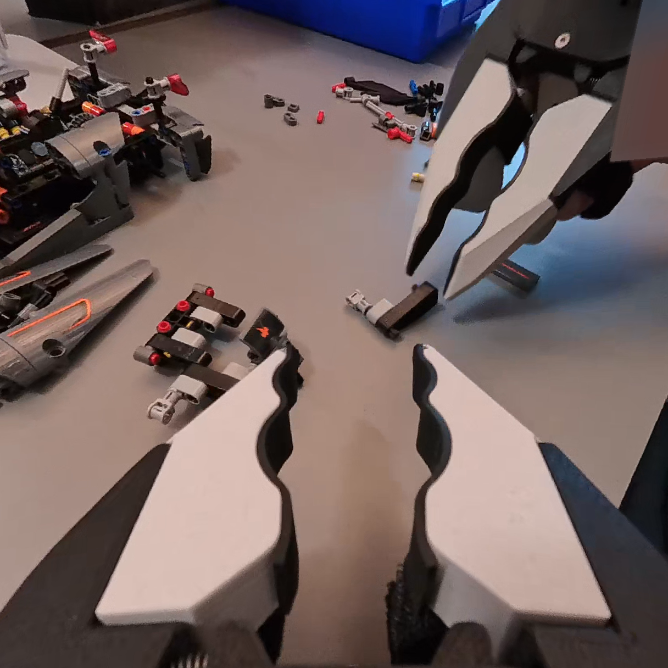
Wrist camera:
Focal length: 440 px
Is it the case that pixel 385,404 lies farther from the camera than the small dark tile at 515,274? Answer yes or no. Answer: no
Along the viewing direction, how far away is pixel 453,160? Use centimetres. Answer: Around 23.3 centimetres.
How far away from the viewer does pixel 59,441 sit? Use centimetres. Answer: I'd estimate 19.1 centimetres.
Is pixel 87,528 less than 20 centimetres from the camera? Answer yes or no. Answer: yes
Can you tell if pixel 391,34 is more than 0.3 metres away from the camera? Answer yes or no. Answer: yes
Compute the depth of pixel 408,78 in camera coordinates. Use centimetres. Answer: The camera is 48.4 centimetres from pixel 408,78.
